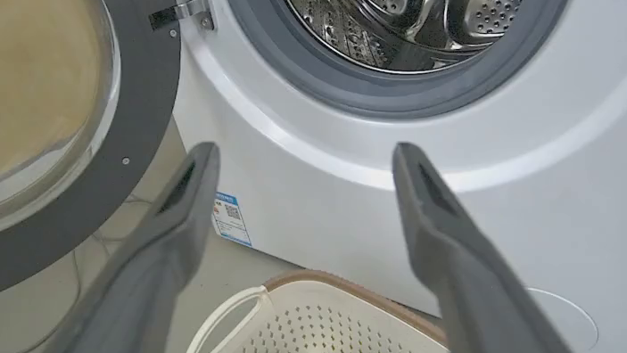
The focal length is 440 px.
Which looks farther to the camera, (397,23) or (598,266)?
(397,23)

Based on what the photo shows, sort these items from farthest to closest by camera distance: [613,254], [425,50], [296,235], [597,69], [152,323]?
[425,50], [296,235], [613,254], [597,69], [152,323]

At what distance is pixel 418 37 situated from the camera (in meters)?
0.776

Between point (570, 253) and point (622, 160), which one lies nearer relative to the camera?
point (622, 160)

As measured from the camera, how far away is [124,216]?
2.927ft

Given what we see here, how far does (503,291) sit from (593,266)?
426 millimetres

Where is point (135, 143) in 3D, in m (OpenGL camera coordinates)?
(-0.206, 0.038, -0.496)

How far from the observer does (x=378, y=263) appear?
585 mm

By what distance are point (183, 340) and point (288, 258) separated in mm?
190

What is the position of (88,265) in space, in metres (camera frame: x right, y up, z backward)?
(-0.413, -0.162, -0.805)

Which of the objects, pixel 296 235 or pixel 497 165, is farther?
pixel 296 235

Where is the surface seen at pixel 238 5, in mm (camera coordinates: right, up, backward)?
(-83, 190, -468)

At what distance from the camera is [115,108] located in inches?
18.25

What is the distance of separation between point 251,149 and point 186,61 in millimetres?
140

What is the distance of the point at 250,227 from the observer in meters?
0.694

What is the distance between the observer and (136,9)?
1.424 feet

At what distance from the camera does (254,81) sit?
524 mm

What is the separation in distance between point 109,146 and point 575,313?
52.8 centimetres

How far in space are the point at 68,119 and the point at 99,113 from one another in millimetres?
32

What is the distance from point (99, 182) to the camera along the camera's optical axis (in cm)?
48.3

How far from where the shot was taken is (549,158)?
0.384m

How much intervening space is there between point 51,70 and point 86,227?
0.180 metres

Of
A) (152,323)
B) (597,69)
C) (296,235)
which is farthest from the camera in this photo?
(296,235)
